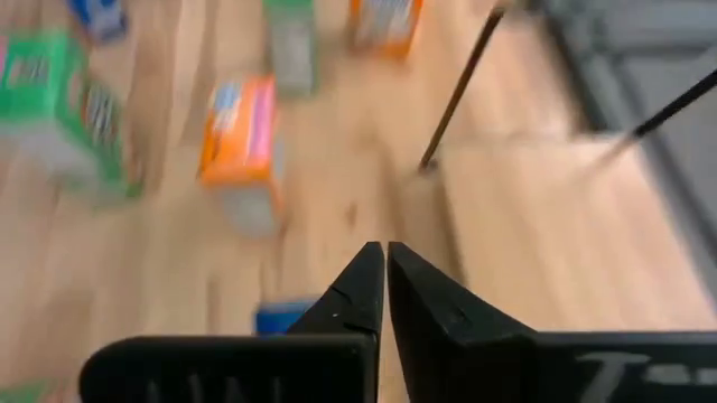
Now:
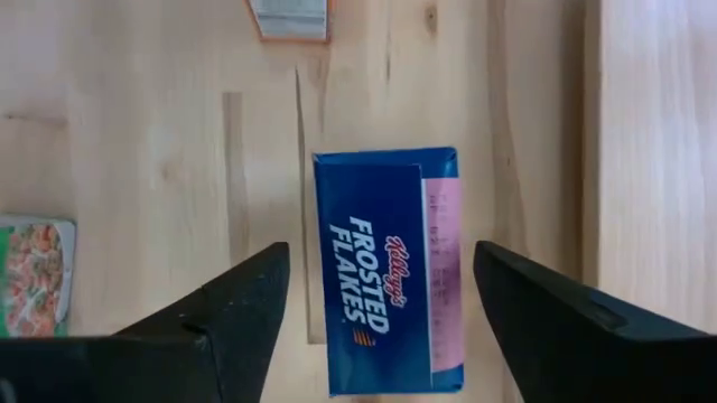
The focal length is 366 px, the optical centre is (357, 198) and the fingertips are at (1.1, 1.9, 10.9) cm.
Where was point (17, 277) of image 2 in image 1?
out of view
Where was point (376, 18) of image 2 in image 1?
[314, 221]
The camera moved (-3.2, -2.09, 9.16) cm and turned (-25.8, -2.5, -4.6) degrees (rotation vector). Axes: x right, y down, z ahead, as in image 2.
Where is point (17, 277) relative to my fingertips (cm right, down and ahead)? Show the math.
Match in image 1: out of view, so can't triangulate
Estimated depth ≈ 17.2 cm
Right of the camera ≈ -16.2 cm
Down from the camera ≈ 3.8 cm
Offset = (right, down, depth) − fingertips = (-16.2, 3.8, 17.2) − (1.1, 1.9, 10.9) = (-17.3, 1.9, 6.3) cm
Between the fingers? no
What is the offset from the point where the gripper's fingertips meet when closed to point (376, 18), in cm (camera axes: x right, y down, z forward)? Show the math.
Match in image 1: (314, 221)
Lens distortion: small
With the camera's turn undone = (314, 221) rotated by (25.8, 2.5, 4.6) degrees = (333, 46)
Disparity in x = 333 − 376 = -43 px
Pixels from centre = 333 − 357 = -24 px
Depth = (focal length × move right − pixels from centre × move ahead) / disparity = (366 × (-3.2) − (-24) × 9.16) / (-43) = (-1171.2 − (-219.84)) / (-43) = -951.36 / (-43) = 22.1 cm
Right of the camera = (x − centre x) × depth / focal length = (376 − 357) × 22.1 / 366 = 1.1 cm
Down from the camera = (y − centre y) × depth / focal length = (18 − 198) × 22.1 / 366 = -10.9 cm
Offset = (right, down, depth) − fingertips = (1.1, -10.9, 22.1) − (1.1, 1.9, 10.9) = (0.0, -12.8, 11.2) cm
Between the fingers? no
